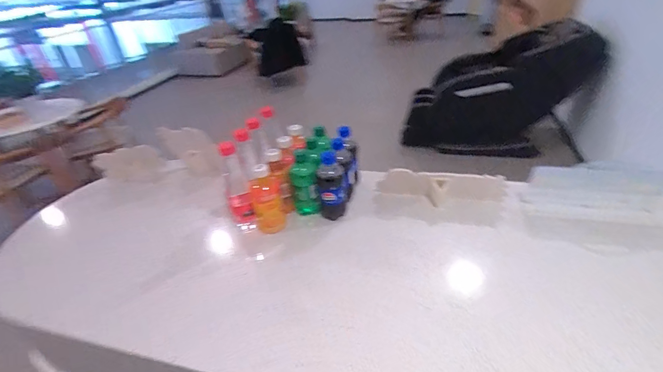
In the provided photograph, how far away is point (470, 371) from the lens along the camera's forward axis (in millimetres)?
497

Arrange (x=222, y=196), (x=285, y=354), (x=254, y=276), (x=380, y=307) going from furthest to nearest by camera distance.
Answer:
(x=222, y=196)
(x=254, y=276)
(x=380, y=307)
(x=285, y=354)

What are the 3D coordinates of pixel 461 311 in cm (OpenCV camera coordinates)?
(21.7, 21.0, 57.8)

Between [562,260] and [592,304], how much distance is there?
0.100 meters

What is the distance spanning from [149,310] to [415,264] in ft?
1.648

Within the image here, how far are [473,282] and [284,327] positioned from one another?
13.44 inches

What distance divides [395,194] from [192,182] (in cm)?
56.5

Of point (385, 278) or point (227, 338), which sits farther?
point (385, 278)

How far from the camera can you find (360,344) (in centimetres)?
54.3

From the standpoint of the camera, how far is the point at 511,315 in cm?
56.0

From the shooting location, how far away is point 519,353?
51.1 centimetres

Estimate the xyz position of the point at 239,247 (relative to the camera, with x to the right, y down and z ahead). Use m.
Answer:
(-0.198, 0.134, 0.752)

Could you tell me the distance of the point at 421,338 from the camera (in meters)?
0.548

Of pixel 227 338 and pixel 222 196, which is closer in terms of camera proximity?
pixel 227 338

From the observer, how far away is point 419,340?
0.544 meters

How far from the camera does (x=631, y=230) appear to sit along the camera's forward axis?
71.0 cm

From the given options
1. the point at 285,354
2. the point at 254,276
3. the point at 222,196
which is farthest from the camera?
the point at 222,196

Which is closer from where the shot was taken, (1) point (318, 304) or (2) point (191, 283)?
(1) point (318, 304)

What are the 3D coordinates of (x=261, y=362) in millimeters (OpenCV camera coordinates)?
(-105, 267, 526)

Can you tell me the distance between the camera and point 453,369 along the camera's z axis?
0.501 m

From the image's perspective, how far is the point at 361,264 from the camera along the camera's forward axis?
0.676 meters

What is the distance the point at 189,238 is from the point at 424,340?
1.821 ft

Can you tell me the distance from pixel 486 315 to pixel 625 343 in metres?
0.186
